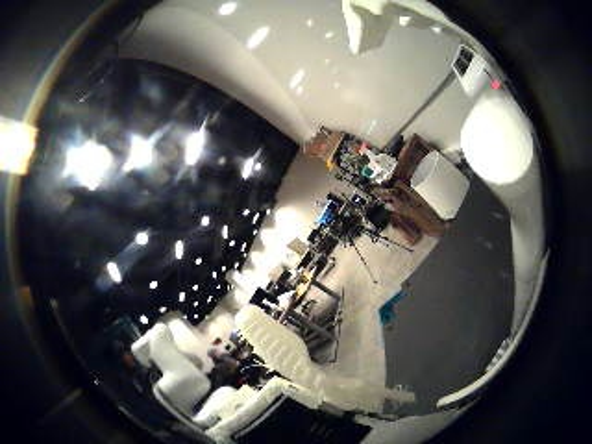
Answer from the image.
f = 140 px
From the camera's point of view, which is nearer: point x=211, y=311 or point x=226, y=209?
point x=226, y=209
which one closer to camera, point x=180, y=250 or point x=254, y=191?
Point x=180, y=250 is the nearer one.
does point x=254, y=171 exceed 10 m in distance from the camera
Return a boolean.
false
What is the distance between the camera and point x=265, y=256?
Roughly 6.83 m from the viewpoint.
